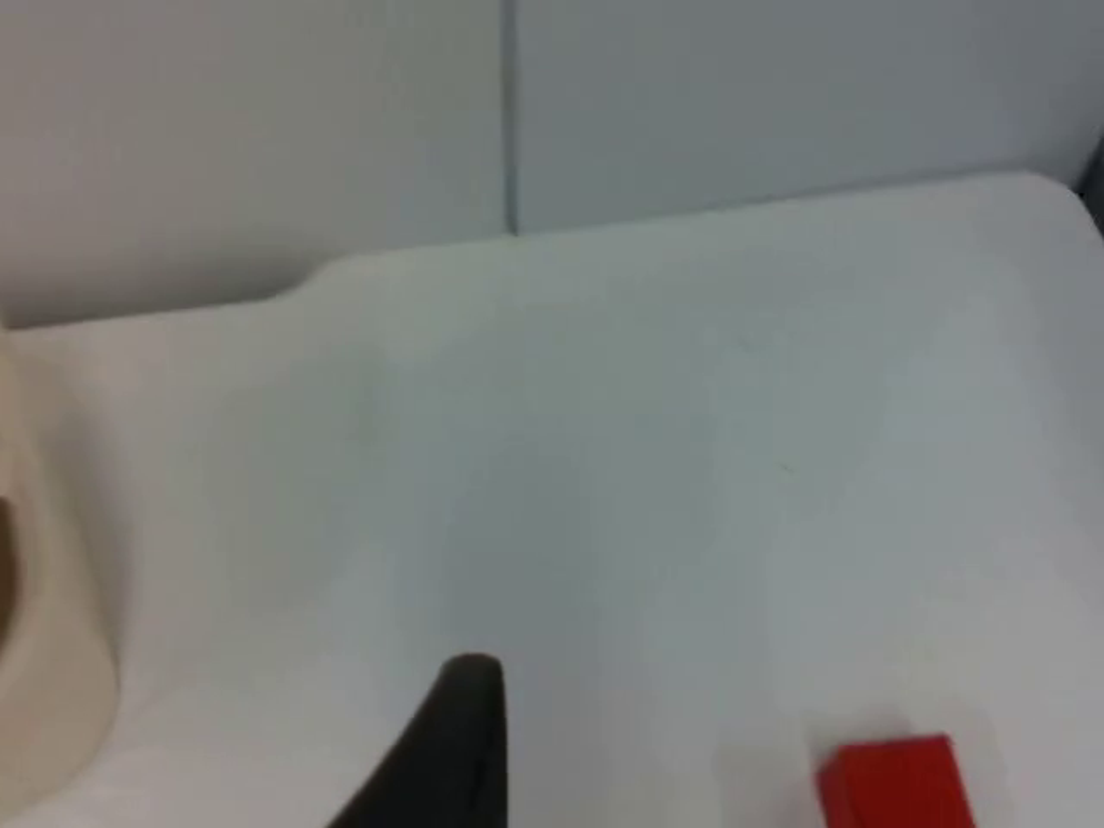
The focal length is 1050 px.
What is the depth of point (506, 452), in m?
0.602
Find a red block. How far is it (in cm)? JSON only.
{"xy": [889, 785], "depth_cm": 45.3}
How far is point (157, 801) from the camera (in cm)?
50.2
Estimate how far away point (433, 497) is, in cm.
58.7
